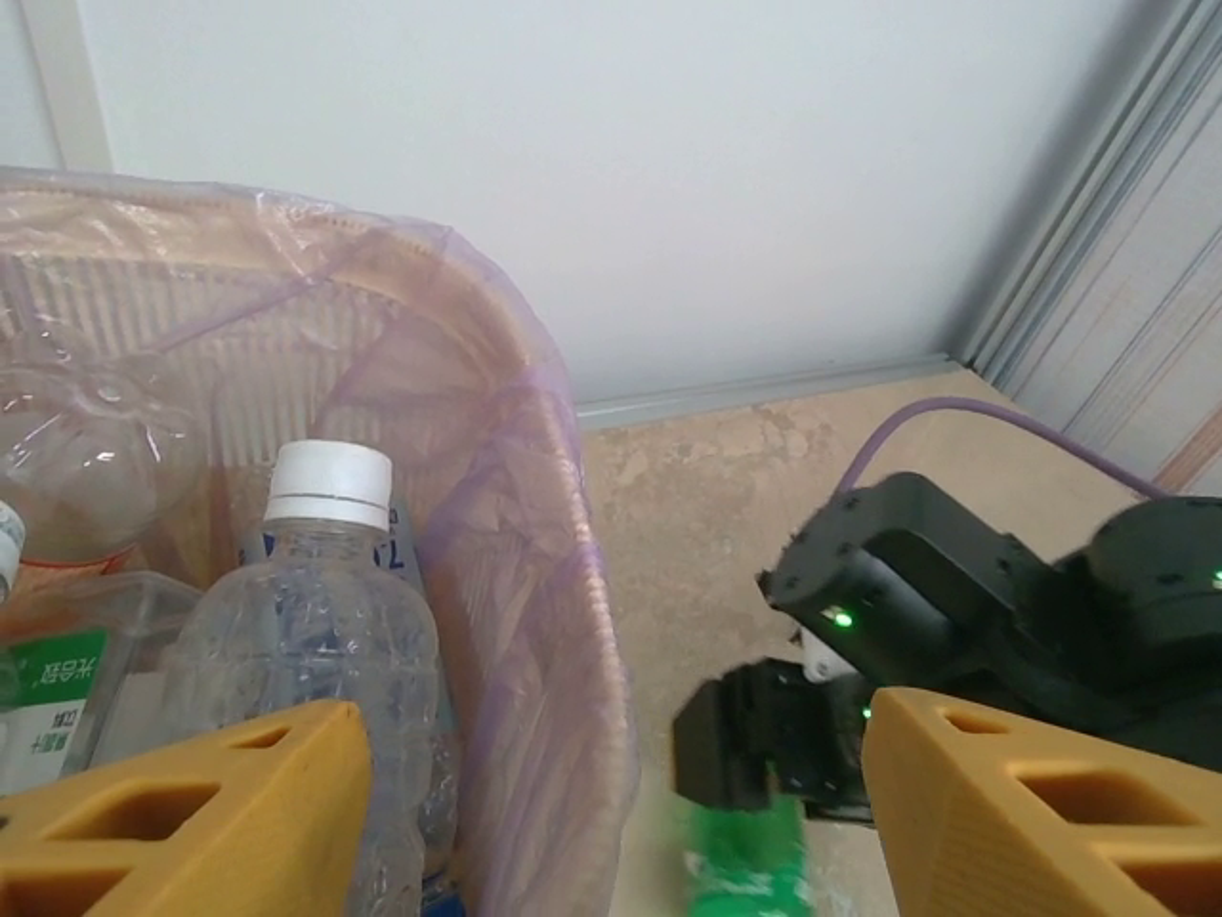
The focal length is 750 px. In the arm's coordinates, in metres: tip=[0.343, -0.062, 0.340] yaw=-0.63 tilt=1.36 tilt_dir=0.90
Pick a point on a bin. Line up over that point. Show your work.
Bin: at (312, 319)
Where the gripper would land: (569, 839)
Error right in the image ≈ -0.091 m
Error up in the image ≈ 0.167 m
Image right, in the arm's axes = (cos(yaw), sin(yaw)) = (cos(-0.63), sin(-0.63)) = (0.808, -0.589)
Image up, in the arm's axes = (-sin(yaw), cos(yaw)) = (0.589, 0.808)
Move = error right × image right + error up × image up = -0.091 × (0.808, -0.589) + 0.167 × (0.589, 0.808) = (0.025, 0.189) m
Goal = tip + move = (0.343, -0.062) + (0.025, 0.189) = (0.368, 0.127) m
Distance to move = √(0.025² + 0.189²) = 0.191 m
Lined up before the move (within 0.02 m)? 0.191 ≥ 0.02, so no
